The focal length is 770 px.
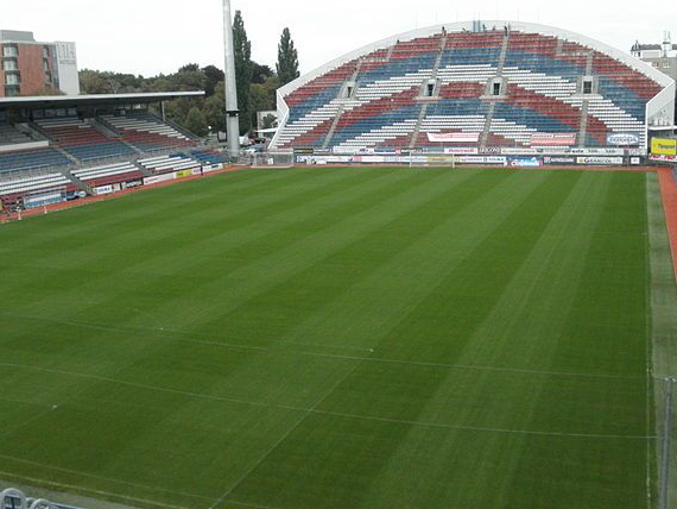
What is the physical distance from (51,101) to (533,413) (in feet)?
141

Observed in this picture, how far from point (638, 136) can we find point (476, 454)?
51333 millimetres

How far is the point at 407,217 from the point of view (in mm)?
35716

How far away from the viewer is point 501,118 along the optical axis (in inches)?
2563

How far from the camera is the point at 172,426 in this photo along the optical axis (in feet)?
49.4

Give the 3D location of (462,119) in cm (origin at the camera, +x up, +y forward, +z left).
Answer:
(1177, 6604, -1084)

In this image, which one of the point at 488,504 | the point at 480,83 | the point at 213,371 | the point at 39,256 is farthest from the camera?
the point at 480,83

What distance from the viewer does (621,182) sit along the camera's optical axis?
149 ft

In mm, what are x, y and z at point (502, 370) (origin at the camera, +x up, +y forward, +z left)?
(-2587, 16984, -3677)

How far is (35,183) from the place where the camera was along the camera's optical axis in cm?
4614

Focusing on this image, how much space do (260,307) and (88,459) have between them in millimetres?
8576

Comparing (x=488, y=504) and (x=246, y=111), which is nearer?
(x=488, y=504)

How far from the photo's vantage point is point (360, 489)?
41.5ft

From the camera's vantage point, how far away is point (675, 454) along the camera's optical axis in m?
13.3

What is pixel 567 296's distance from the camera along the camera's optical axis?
22011 mm

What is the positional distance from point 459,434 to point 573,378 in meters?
3.57

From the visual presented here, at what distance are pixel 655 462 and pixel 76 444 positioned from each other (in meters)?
10.4

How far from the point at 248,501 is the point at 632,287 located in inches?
590

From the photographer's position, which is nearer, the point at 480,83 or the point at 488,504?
the point at 488,504

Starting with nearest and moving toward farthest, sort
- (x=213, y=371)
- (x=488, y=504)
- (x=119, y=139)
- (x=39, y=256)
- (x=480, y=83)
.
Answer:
1. (x=488, y=504)
2. (x=213, y=371)
3. (x=39, y=256)
4. (x=119, y=139)
5. (x=480, y=83)

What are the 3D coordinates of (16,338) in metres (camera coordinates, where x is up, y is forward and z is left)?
(-2.15, 20.28, 8.29)

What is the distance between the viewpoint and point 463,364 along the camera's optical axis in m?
17.4

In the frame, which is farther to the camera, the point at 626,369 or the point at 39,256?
the point at 39,256
